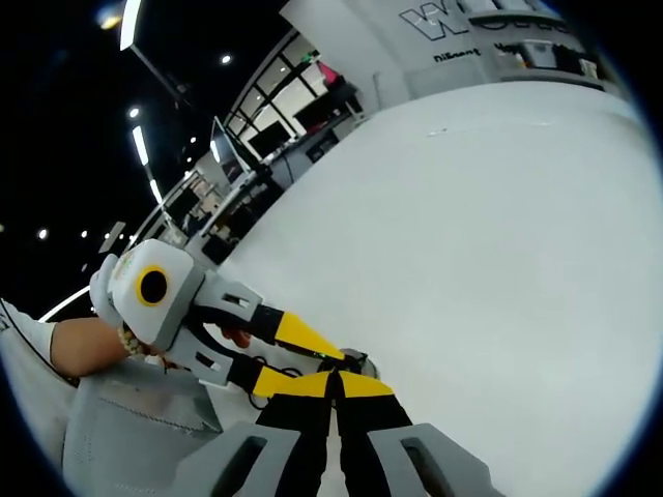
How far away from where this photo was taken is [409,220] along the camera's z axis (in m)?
0.23

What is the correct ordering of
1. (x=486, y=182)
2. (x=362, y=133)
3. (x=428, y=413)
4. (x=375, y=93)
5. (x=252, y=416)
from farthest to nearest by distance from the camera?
1. (x=375, y=93)
2. (x=362, y=133)
3. (x=486, y=182)
4. (x=252, y=416)
5. (x=428, y=413)

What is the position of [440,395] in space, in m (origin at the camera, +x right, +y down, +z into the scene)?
(0.063, 0.078, 0.101)

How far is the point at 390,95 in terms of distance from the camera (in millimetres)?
1344

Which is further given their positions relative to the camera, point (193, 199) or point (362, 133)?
point (193, 199)

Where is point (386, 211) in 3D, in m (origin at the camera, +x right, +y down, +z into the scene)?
(0.065, -0.064, 0.261)

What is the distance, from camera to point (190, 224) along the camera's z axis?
9.981ft

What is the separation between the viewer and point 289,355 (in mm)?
192

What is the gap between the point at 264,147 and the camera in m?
2.29

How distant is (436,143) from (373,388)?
0.40 m

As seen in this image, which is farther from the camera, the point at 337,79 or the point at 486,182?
the point at 337,79

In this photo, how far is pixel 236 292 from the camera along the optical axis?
0.15 meters

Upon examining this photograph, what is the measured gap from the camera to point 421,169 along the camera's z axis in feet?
0.94

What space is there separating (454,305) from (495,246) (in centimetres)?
6.3

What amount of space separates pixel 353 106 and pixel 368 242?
94.13 inches

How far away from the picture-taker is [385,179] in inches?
12.74

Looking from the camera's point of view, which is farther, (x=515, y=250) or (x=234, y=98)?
(x=234, y=98)

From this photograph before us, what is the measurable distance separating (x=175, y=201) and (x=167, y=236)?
203.6 centimetres

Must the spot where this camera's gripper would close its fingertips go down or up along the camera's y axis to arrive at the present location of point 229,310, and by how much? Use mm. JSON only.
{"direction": "up", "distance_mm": 27}

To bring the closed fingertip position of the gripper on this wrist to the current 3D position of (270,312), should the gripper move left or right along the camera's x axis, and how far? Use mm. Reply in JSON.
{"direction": "left", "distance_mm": 47}

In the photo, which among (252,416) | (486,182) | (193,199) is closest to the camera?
(252,416)

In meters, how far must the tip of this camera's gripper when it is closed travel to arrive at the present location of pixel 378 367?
0.03

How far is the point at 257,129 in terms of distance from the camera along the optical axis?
371.4 centimetres

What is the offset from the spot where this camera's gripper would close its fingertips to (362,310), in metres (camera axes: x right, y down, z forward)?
(0.020, -0.022, 0.057)

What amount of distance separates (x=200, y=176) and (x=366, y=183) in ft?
17.35

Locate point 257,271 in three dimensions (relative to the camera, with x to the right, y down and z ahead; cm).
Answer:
(-13.4, 1.5, 36.5)

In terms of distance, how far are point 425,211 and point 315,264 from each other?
0.15 metres
